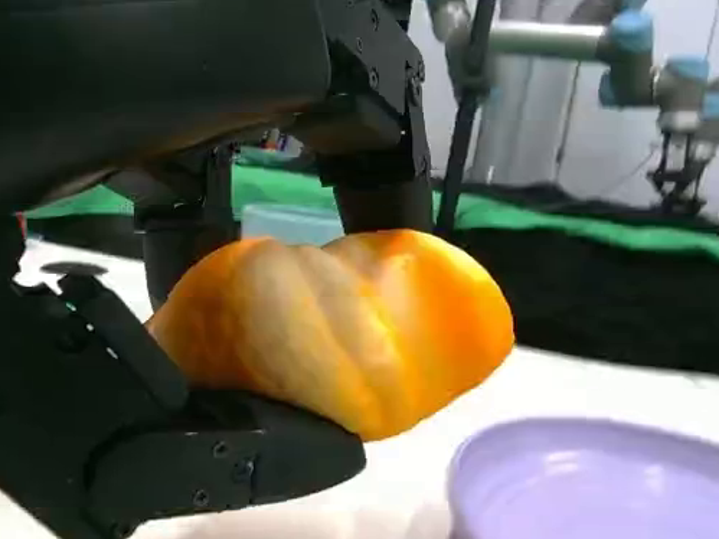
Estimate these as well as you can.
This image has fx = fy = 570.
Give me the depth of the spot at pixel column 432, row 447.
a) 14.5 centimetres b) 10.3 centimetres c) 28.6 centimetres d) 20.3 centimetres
c
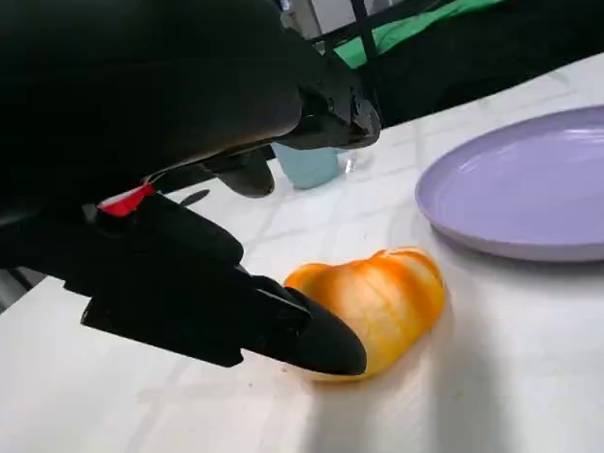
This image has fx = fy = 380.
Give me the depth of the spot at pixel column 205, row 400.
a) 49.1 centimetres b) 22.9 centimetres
b
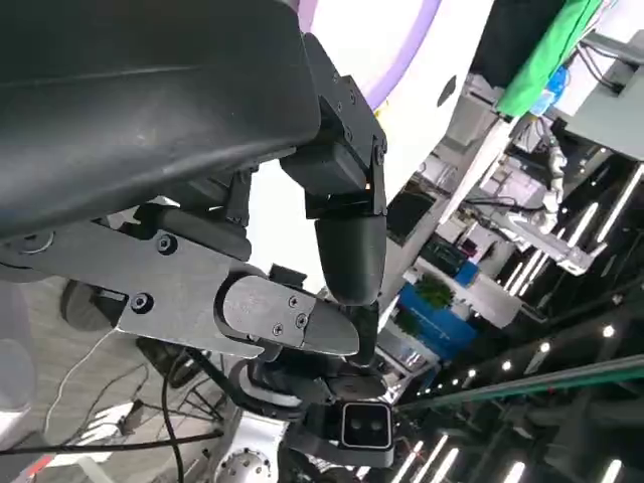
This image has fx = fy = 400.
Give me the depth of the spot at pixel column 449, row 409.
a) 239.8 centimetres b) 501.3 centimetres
b
